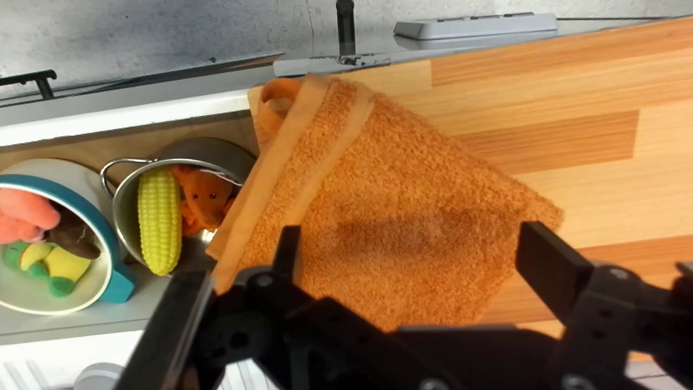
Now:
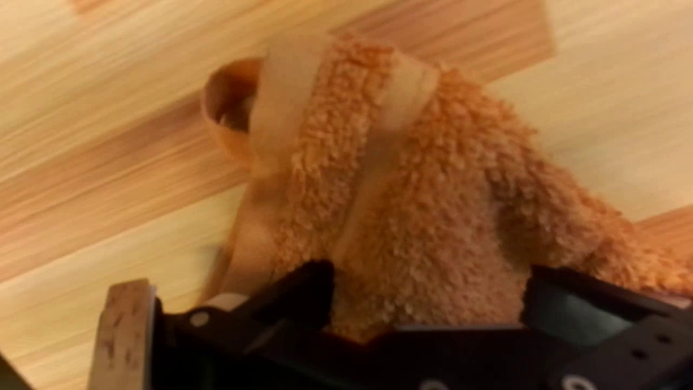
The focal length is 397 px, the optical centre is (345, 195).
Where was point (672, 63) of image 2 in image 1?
[670, 179]
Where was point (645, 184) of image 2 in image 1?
[642, 228]
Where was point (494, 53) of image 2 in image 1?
[601, 156]
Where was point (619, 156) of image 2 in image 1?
[636, 213]
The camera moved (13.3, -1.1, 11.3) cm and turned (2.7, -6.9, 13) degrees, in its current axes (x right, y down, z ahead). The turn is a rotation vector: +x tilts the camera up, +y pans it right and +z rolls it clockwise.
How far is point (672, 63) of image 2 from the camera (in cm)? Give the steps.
Match in image 1: (670, 179)
Lens distortion: small
Without the rotation = (670, 179) rotated by (-2.7, 6.9, -13) degrees = (745, 110)
Shift in x = 745 − 672 = 73 px
Pixels from centre = 745 − 345 = 400 px
Depth = (focal length × move right − pixels from centre × move ahead) / shift = (397 × 13.3 − 400 × 11.3) / 73 = (5280.1 − 4520) / 73 = 760.1 / 73 = 10.4 cm
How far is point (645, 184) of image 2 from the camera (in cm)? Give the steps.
Match in image 1: (642, 228)
Lens distortion: small
Without the rotation = (642, 228) rotated by (-2.7, 6.9, -13) degrees = (726, 170)
Shift in x = 726 − 645 = 81 px
Pixels from centre = 726 − 345 = 381 px
Depth = (focal length × move right − pixels from centre × move ahead) / shift = (397 × 13.3 − 381 × 11.3) / 81 = (5280.1 − 4305.3) / 81 = 974.8 / 81 = 12.0 cm
